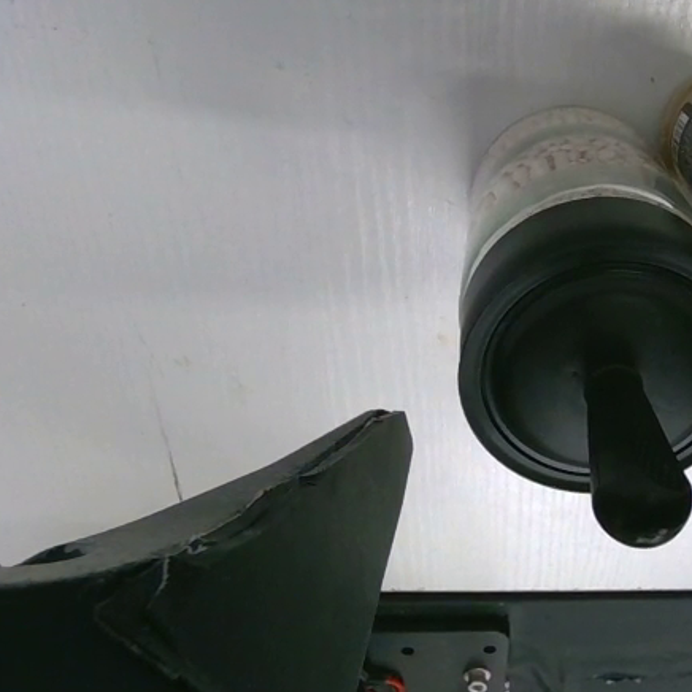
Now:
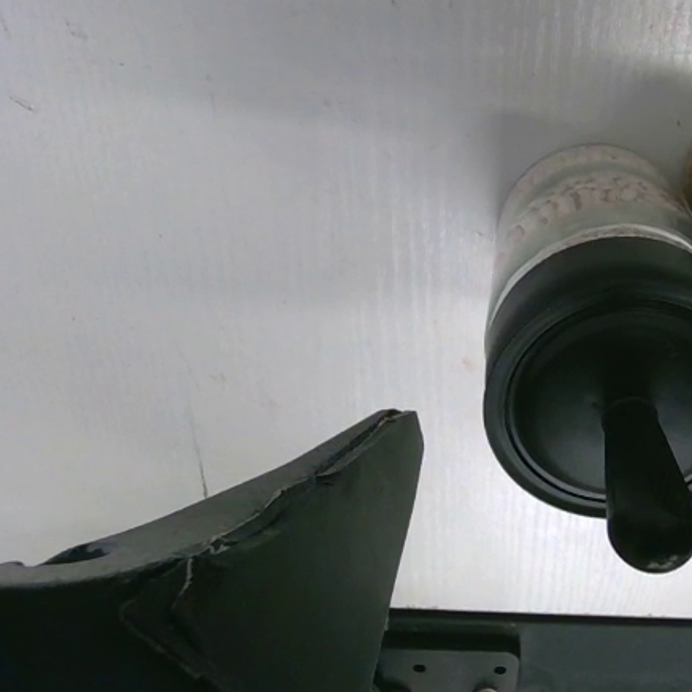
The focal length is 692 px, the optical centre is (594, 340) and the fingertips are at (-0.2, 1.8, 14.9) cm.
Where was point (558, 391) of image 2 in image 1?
[536, 362]
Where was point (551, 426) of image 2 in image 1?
[530, 398]
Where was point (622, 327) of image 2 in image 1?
[601, 291]
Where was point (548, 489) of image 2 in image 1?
[530, 464]
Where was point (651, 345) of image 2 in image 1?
[632, 309]
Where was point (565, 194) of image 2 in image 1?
[539, 157]
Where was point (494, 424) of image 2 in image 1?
[470, 398]
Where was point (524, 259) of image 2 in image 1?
[497, 225]
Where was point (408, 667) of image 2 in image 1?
[396, 650]
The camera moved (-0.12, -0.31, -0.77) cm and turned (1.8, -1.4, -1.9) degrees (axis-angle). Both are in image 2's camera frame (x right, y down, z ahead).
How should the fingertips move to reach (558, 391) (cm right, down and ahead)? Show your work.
Match in image 1: (536, 362)
Lens distortion: small
Without the rotation = (536, 362) rotated by (-1.8, 1.4, 1.9) degrees = (552, 382)
Shift in y = 382 − 391 = -9 px, too small to triangulate
Estimated depth ≈ 13.9 cm
Right of the camera = (x − centre x) × depth ÷ focal length = (558 − 594) × 13.9 ÷ 692 = -0.7 cm
Down from the camera = (y − centre y) × depth ÷ focal length = (391 − 340) × 13.9 ÷ 692 = 1.0 cm
Offset = (right, down, depth) − fingertips = (-0.7, 1.0, 13.9) − (-0.2, 1.8, 14.9) = (-0.5, -0.8, -1.0) cm
Would closing now pinch that exact spot? maybe
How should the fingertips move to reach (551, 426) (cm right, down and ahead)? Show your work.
Match in image 1: (530, 398)
Lens distortion: small
Without the rotation = (530, 398) rotated by (-1.8, 1.4, 1.9) degrees = (545, 418)
Shift in y = 418 − 426 = -8 px, too small to triangulate
Estimated depth ≈ 14.3 cm
Right of the camera = (x − centre x) × depth ÷ focal length = (551 − 594) × 14.3 ÷ 692 = -0.9 cm
Down from the camera = (y − centre y) × depth ÷ focal length = (426 − 340) × 14.3 ÷ 692 = 1.8 cm
Offset = (right, down, depth) − fingertips = (-0.9, 1.8, 14.3) − (-0.2, 1.8, 14.9) = (-0.7, 0.0, -0.6) cm
Would closing now pinch that exact spot? yes
